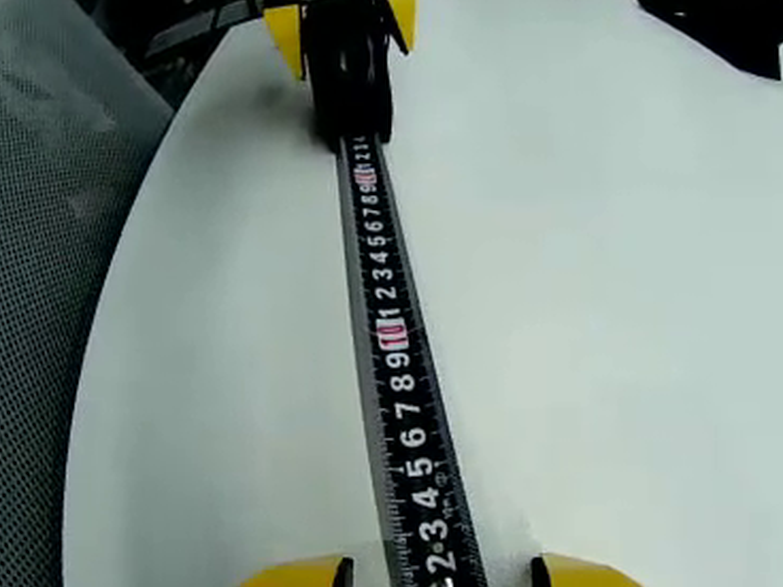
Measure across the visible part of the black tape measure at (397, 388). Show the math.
Actual size ≈ 2.5 cm
Edge pixels: (364, 397), (434, 380)
Size in the image = √((434 − 364)² + (397 − 380)²) = 72 px
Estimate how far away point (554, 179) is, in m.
0.220
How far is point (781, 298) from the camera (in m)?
0.175
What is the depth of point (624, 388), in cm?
15.6
